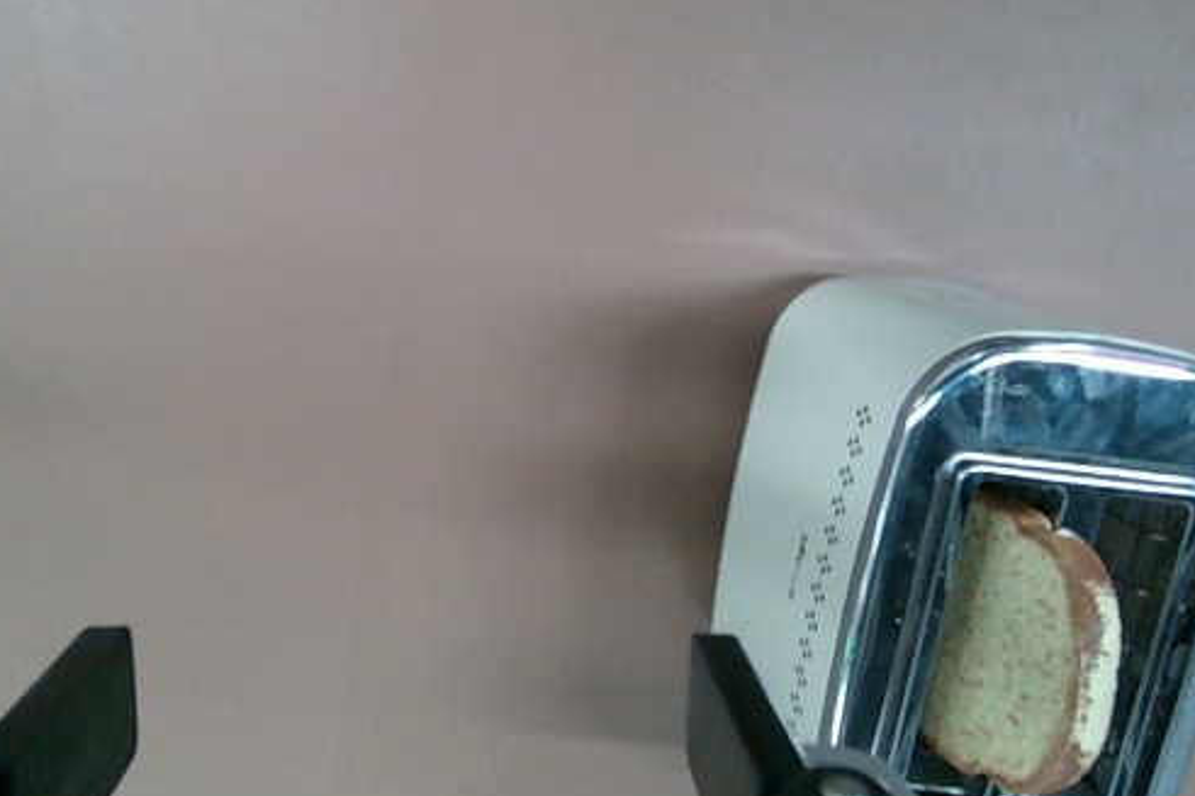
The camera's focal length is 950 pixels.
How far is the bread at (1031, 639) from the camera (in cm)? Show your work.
Real size ≈ 10.4 cm
Edge pixels: (1002, 788), (1054, 528)
Size in the image = √((1054 - 1002)² + (788 - 528)²) = 265 px
Distance = focal length · real size / size in the image = 950 · 10.4 / 265 = 37.3 cm
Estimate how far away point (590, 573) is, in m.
0.551
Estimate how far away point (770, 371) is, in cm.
50.1
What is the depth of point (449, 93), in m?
0.501
